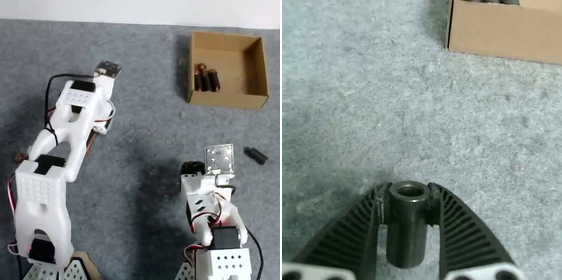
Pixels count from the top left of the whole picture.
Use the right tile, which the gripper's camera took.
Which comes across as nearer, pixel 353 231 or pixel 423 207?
pixel 353 231

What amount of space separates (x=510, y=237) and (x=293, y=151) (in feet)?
0.51

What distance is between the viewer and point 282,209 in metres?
0.17

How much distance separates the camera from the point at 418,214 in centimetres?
10.9

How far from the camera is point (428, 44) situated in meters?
0.24

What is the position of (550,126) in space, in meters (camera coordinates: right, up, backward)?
(0.096, 0.010, -0.198)

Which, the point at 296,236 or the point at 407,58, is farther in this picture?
the point at 407,58

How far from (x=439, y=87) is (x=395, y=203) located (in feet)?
0.43

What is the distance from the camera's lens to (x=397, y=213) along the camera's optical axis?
10.9cm

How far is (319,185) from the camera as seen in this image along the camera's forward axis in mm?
173

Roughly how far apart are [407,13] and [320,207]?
0.20 m

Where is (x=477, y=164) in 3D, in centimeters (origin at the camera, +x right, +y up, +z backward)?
(3.8, -1.7, -18.2)

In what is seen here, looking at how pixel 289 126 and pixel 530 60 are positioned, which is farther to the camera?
pixel 530 60

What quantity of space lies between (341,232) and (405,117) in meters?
0.12

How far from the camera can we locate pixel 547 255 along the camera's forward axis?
154mm

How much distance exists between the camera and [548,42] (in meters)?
0.21

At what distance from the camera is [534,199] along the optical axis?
0.558ft
